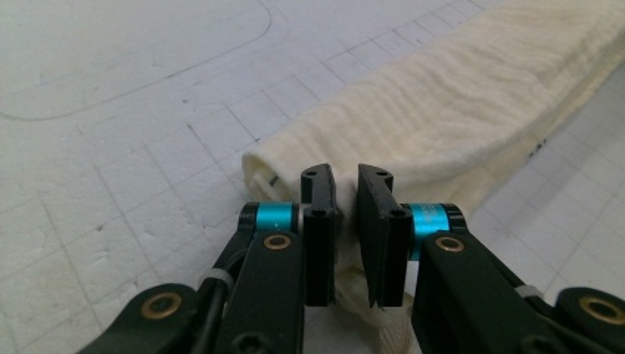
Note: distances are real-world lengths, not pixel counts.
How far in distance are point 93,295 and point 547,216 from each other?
7.05 inches

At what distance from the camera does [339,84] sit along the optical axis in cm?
16.7

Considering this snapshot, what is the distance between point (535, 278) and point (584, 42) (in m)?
0.131

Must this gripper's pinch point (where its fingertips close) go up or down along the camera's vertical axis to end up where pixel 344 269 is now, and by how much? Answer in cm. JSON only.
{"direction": "down", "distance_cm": 2.0}

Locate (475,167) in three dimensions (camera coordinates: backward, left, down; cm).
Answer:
(-12.2, -6.2, -0.4)

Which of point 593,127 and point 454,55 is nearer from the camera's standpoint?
point 454,55

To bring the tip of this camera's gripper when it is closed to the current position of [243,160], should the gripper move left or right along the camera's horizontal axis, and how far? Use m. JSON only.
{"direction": "left", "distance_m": 0.033}

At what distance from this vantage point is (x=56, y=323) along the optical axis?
0.096 m

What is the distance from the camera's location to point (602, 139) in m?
0.172

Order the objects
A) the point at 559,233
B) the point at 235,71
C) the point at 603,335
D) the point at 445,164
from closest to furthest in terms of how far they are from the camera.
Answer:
the point at 603,335, the point at 445,164, the point at 559,233, the point at 235,71

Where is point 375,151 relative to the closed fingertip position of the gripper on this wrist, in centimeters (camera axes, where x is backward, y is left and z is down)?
(-0.5, -1.3, -1.7)

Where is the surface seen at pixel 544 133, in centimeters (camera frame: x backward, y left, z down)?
(-16.1, -11.8, -2.2)

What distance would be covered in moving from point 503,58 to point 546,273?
101 millimetres

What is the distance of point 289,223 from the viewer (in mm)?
80

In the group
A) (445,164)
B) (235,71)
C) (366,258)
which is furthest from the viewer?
(235,71)

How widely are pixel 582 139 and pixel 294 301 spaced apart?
192mm

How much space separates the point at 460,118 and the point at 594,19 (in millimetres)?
121

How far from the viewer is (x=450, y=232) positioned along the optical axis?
0.073 m

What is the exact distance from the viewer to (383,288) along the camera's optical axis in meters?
0.077

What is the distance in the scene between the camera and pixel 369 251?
8.5cm

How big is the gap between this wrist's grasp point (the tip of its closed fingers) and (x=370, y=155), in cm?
2.0

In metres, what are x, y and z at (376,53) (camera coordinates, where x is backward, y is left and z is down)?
(-0.185, -0.037, -0.071)

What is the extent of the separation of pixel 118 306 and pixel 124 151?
6.1 centimetres

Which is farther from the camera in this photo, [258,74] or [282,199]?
[258,74]

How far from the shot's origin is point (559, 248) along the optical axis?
0.132 m

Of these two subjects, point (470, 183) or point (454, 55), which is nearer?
point (470, 183)

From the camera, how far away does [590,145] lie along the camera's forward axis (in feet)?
0.551
